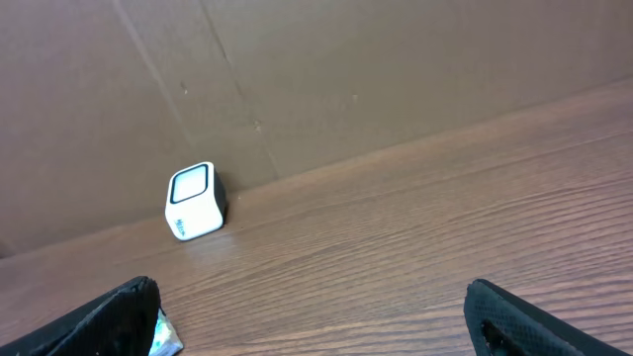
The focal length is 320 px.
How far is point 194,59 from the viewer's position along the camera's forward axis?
572 mm

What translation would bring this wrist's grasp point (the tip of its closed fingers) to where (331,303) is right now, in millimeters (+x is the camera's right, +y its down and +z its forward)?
(19, 97, 239)

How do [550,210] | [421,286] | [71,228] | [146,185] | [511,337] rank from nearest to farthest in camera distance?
[511,337] → [421,286] → [550,210] → [146,185] → [71,228]

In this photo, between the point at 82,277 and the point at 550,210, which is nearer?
the point at 550,210

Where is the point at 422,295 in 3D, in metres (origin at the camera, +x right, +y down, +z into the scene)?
(0.104, 0.113, 0.305)

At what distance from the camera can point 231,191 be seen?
2.266 ft

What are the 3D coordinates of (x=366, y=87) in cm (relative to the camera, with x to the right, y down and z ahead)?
(9.5, -16.0, 57.4)

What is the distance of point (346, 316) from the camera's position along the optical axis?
312 millimetres

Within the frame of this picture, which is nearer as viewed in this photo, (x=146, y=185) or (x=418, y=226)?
(x=418, y=226)

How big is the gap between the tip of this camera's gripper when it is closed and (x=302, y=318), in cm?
25.8

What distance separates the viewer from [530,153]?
1.473 feet

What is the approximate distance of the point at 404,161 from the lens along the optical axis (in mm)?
554

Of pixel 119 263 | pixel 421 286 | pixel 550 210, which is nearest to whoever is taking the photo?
pixel 421 286

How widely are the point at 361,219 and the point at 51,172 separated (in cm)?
70.1

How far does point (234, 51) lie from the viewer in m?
0.561

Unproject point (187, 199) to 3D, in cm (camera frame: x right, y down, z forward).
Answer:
(-21.6, 3.9, 54.8)

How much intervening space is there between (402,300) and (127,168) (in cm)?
63.0

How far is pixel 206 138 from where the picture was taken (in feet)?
2.104

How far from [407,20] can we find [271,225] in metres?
0.400

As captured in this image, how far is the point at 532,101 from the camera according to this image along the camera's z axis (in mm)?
564

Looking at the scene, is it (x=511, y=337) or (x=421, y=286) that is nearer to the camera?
(x=511, y=337)

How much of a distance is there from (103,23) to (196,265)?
449 millimetres

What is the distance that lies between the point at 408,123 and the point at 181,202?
430 mm

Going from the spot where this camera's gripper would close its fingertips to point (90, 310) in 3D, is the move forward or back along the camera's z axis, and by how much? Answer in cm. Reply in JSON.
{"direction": "back", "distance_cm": 2.5}

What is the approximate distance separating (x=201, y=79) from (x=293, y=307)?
0.441 m

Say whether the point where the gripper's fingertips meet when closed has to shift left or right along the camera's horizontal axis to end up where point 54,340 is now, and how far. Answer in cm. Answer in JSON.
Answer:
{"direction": "left", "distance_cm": 4.8}

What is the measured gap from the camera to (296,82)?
578 mm
